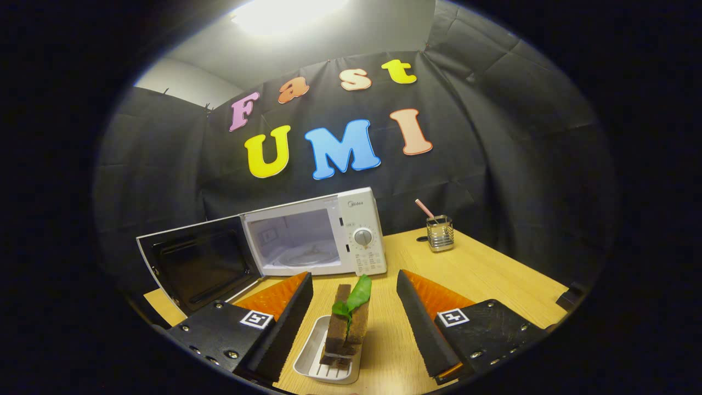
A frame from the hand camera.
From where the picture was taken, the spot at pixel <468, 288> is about 25.2 cm away.
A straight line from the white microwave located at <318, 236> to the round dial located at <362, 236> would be 33.3 cm long.
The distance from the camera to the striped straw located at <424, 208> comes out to 53.3 cm.
